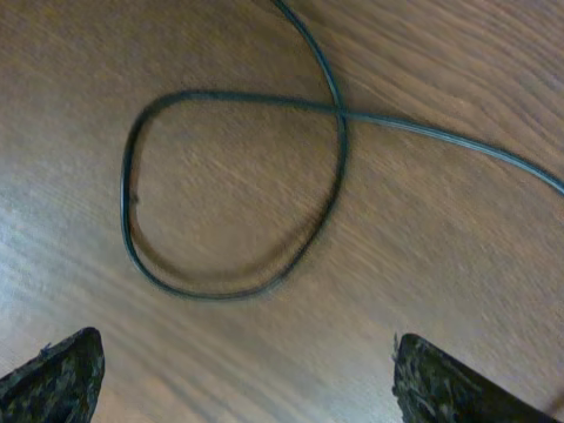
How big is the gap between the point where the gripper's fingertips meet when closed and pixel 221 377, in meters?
0.087

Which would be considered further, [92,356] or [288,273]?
[288,273]

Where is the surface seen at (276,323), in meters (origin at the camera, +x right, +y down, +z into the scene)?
(-0.003, 0.049, 0.168)

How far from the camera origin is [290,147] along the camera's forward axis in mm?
167

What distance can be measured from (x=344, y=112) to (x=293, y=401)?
12.8cm

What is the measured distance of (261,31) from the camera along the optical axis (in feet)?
0.546

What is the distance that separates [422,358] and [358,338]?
3.39 inches

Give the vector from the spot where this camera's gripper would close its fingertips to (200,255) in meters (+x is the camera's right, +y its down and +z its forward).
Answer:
(-0.029, -0.015, 0.074)

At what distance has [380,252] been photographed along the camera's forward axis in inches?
6.56

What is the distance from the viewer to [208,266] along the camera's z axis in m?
0.169

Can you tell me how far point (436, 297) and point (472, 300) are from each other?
15 millimetres

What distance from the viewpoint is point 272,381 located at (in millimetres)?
169

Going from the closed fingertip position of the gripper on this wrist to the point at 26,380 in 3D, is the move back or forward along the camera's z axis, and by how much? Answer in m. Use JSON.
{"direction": "back", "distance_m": 0.032}

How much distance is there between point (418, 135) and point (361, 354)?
0.317 ft

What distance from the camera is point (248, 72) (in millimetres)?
167

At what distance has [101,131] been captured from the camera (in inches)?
6.66

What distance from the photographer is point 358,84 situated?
166mm

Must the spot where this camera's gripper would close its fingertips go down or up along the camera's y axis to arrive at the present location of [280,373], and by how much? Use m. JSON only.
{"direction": "down", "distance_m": 0.037}

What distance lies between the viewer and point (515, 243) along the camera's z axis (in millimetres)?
165

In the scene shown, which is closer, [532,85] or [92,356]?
[92,356]

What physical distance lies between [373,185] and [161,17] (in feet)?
0.395

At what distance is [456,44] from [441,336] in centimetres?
12.3

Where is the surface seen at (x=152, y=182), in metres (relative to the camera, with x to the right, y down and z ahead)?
(-0.059, -0.013, 0.169)

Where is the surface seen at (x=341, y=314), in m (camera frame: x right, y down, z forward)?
(0.025, 0.044, 0.167)
